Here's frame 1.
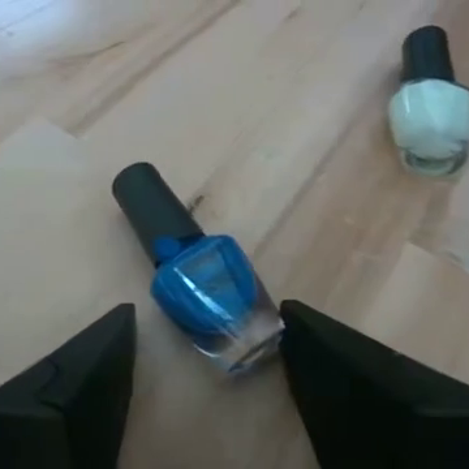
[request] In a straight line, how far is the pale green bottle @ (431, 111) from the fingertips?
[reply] 10.0 centimetres
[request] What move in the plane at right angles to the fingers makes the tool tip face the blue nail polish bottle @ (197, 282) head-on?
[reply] 0.5 centimetres to the left, then 1.3 centimetres up
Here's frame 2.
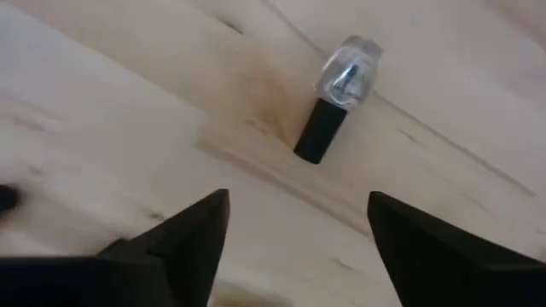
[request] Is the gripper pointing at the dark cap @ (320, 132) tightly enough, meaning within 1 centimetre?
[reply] no
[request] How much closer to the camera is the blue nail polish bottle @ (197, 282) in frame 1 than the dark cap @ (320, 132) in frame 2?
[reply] 5.1 centimetres
